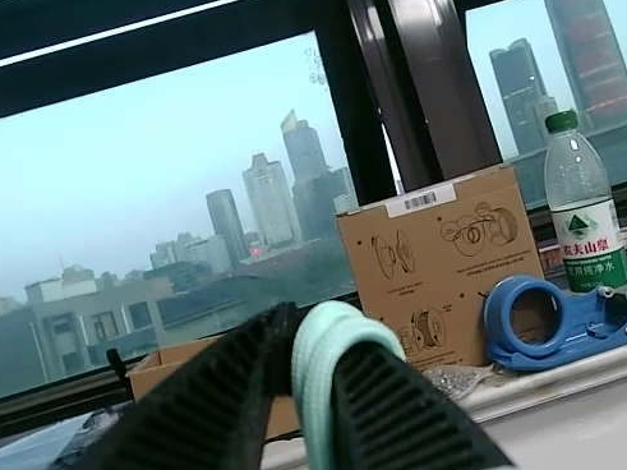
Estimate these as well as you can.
blue tape dispenser pixel ... (566, 313)
the spot at pixel (243, 67) z-depth (cm) ... 65
